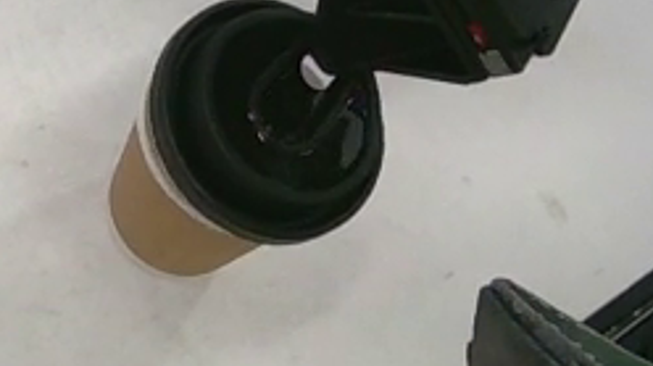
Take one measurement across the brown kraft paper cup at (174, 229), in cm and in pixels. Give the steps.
True size ≈ 5.9 cm
Edge pixels: (115, 166), (213, 270)
Size in pixels = √((213 - 115)² + (270 - 166)²) = 143 px
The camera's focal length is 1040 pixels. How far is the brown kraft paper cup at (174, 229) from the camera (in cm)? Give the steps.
Depth = focal length × true size / size in pixels = 1040 × 5.9 / 143 = 42.9 cm
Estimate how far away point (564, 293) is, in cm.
54.3
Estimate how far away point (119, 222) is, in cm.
45.3
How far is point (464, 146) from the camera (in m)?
0.557
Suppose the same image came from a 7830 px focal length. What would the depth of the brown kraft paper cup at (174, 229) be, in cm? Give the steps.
Depth = focal length × true size / size in pixels = 7830 × 5.9 / 143 = 323.1 cm
